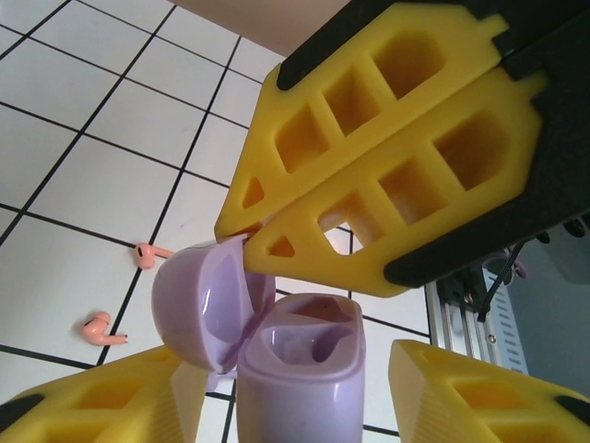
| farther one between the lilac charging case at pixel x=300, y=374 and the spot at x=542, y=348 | the spot at x=542, y=348 |
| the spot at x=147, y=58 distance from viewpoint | 0.44 m |
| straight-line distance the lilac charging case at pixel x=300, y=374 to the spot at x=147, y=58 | 0.48 m |
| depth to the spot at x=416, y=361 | 0.08 m |
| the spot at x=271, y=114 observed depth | 0.07 m |
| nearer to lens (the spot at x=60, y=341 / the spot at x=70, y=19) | the spot at x=60, y=341 |
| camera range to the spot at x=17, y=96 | 0.34 m |
